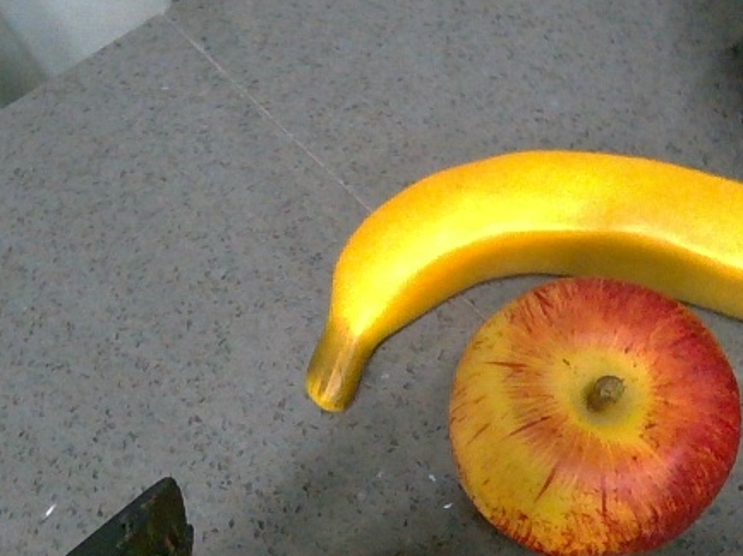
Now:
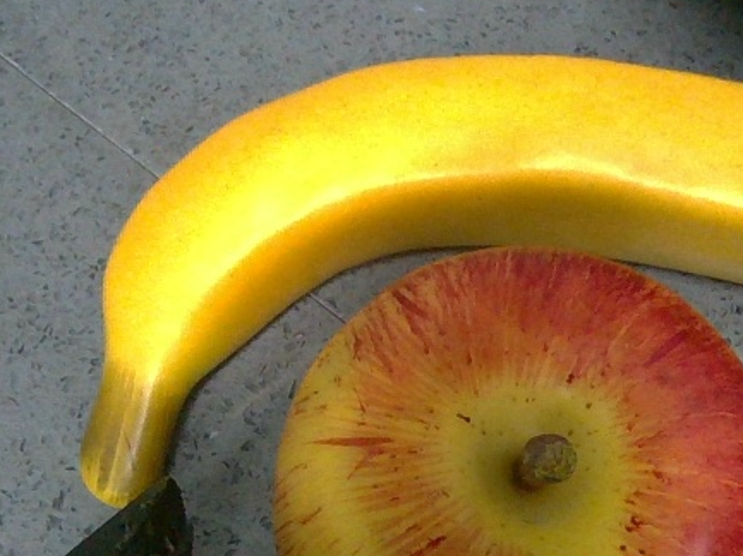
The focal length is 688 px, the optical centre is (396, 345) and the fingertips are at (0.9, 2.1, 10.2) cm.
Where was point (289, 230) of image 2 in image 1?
[460, 250]
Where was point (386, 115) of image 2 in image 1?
[531, 186]
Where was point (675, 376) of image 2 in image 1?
[683, 355]
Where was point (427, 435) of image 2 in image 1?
[546, 367]
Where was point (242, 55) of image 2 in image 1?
[425, 123]
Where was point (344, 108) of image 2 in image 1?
[504, 178]
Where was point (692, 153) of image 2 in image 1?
[725, 234]
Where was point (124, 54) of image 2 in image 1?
[341, 112]
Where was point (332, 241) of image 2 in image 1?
[483, 260]
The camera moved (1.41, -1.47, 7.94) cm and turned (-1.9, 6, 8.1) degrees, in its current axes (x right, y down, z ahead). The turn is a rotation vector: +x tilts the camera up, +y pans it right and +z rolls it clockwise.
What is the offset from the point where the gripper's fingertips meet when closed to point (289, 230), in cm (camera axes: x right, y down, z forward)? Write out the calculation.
Match in image 1: (460, 250)
Lens distortion: small
Corrected for the turn = (460, 250) rotated by (1.9, -6, -8.1) degrees = (372, 224)
Shift in x = 372 − 289 = 83 px
Pixels from centre = 372 − 396 = -24 px
Depth = (focal length × move right − pixels from centre × move ahead) ÷ shift = (688 × 1.41 − (-24) × 7.94) ÷ 83 = (970.08 − (-190.56)) ÷ 83 = 1160.64 ÷ 83 = 14.0 cm
Right of the camera = (x − centre x) × depth ÷ focal length = (289 − 396) × 14.0 ÷ 688 = -2.2 cm
Down from the camera = (y − centre y) × depth ÷ focal length = (230 − 345) × 14.0 ÷ 688 = -2.3 cm
Offset = (right, down, depth) − fingertips = (-2.2, -2.3, 14.0) − (0.9, 2.1, 10.2) = (-3.1, -4.4, 3.8) cm
Between the fingers? no
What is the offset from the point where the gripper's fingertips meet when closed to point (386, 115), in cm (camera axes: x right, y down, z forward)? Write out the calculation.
Match in image 1: (531, 186)
Lens distortion: small
Corrected for the turn = (531, 186) rotated by (1.9, -6, -8.1) degrees = (433, 152)
Shift in x = 433 − 386 = 47 px
Pixels from centre = 433 − 396 = 37 px
Depth = (focal length × move right − pixels from centre × move ahead) ÷ shift = (688 × 1.41 − 37 × 7.94) ÷ 47 = (970.08 − 293.78) ÷ 47 = 676.3 ÷ 47 = 14.4 cm
Right of the camera = (x − centre x) × depth ÷ focal length = (386 − 396) × 14.4 ÷ 688 = -0.2 cm
Down from the camera = (y − centre y) × depth ÷ focal length = (115 − 345) × 14.4 ÷ 688 = -4.8 cm
Offset = (right, down, depth) − fingertips = (-0.2, -4.8, 14.4) − (0.9, 2.1, 10.2) = (-1.1, -6.9, 4.2) cm
Between the fingers? no
